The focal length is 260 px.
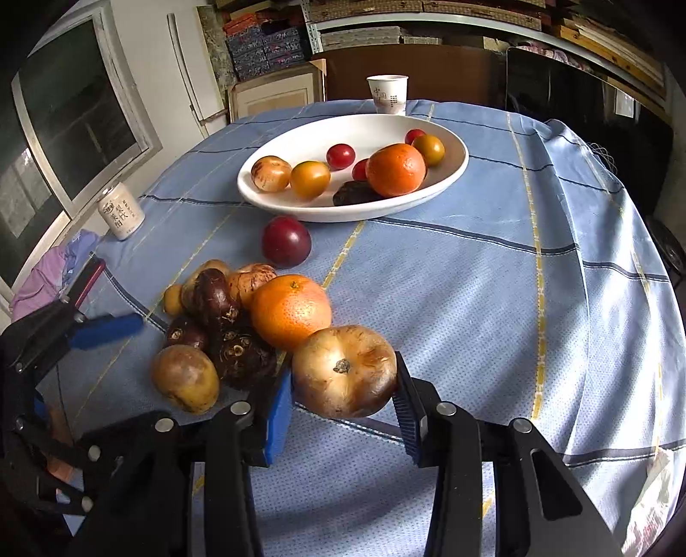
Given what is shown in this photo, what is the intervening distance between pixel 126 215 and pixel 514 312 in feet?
1.659

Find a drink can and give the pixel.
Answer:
[121, 211]

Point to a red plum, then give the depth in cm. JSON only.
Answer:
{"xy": [286, 241], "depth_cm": 18.7}

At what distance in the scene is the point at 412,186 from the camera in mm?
177

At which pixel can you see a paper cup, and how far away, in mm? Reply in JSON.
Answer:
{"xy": [388, 95], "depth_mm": 360}

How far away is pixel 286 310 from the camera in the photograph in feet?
0.457

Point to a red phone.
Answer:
(88, 277)

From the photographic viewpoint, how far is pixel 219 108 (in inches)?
47.77

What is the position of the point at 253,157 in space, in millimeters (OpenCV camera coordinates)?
(-117, -172, 291)

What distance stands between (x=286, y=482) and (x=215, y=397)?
65 millimetres

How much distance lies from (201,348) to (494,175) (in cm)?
34.2

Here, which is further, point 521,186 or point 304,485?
point 521,186

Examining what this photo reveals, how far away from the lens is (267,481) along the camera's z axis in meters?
0.114

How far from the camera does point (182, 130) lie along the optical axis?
107.7 centimetres

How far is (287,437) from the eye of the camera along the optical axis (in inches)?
5.14

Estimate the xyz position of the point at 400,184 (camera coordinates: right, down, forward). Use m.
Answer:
(0.039, -0.077, 0.175)

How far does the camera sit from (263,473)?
11.7cm

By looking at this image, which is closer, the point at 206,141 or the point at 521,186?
the point at 521,186

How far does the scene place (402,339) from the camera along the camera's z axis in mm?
158

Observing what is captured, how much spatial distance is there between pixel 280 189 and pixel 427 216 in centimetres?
15.3

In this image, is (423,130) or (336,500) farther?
(423,130)

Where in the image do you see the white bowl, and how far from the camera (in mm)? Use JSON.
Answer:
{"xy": [450, 178], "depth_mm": 194}
